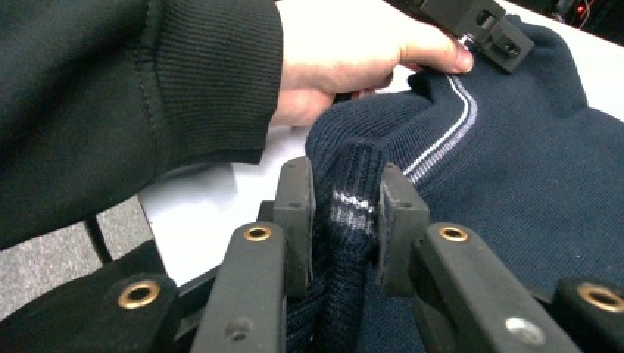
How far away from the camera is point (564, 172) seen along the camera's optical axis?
21.3cm

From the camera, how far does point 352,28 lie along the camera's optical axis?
162 mm

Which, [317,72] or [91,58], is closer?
[91,58]

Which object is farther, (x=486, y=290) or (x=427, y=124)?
(x=427, y=124)

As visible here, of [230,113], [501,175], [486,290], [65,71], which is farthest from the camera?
[501,175]

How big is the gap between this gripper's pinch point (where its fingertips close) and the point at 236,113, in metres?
0.071

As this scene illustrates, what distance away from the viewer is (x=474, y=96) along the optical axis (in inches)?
8.01

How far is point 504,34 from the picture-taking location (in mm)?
197

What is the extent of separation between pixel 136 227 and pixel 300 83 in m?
0.875

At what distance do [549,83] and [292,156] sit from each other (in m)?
0.208

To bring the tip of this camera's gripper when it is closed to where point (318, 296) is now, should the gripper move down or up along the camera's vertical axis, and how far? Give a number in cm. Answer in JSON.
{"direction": "down", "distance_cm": 2.8}

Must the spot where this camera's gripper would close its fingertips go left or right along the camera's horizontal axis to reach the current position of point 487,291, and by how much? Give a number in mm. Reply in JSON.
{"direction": "right", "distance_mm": 21}

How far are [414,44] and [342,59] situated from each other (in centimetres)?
4.3

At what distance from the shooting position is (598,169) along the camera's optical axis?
0.711 feet

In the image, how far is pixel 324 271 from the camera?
0.094m

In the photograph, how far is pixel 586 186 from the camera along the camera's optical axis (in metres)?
0.207

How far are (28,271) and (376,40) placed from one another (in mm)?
1061

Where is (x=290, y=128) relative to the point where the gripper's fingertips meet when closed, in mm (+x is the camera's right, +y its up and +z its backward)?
(-24, 41, -121)

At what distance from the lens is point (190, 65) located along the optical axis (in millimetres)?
130

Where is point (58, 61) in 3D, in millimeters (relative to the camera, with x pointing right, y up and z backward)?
(-80, 36, -100)

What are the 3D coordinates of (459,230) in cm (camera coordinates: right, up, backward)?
(3.4, -1.2, -7.2)

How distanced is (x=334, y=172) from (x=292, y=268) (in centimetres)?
3.8

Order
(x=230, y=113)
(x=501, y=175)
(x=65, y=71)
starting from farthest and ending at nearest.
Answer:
(x=501, y=175), (x=230, y=113), (x=65, y=71)

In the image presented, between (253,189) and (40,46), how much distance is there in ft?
0.393

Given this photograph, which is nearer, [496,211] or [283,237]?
[283,237]

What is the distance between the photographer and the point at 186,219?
0.178 m

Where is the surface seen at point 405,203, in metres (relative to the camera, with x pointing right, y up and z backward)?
(0.024, -0.007, -0.082)
